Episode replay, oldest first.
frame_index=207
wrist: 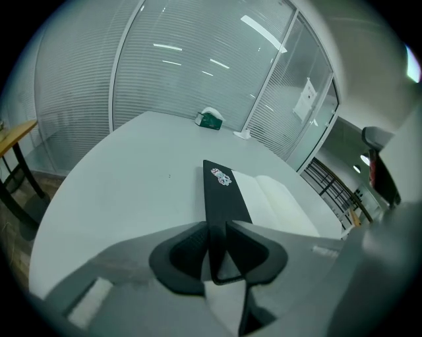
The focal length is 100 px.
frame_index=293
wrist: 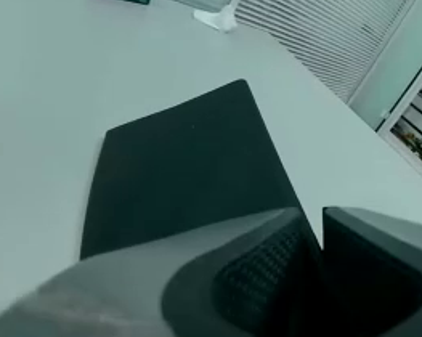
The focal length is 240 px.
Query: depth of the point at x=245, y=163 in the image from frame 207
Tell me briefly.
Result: Close to 35.9 centimetres.
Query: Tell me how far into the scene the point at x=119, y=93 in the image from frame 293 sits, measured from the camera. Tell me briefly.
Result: It's roughly 31.2 centimetres from the lens.
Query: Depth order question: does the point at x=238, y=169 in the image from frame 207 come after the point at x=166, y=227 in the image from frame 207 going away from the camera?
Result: Yes
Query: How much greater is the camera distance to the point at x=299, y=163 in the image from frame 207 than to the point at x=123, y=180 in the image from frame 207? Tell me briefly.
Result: The point at x=299, y=163 in the image from frame 207 is farther by 146.1 centimetres.
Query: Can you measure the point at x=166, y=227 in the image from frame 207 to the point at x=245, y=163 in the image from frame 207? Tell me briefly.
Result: I get 32.1 centimetres.
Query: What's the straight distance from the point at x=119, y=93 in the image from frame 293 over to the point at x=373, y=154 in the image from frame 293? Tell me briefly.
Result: Around 45.1 centimetres, point to point.
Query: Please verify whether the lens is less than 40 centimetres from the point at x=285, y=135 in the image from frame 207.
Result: No
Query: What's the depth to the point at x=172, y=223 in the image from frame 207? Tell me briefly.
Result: It's 12.4 centimetres away.
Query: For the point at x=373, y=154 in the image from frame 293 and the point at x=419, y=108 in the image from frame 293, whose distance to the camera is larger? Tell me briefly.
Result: Looks like the point at x=419, y=108 in the image from frame 293.
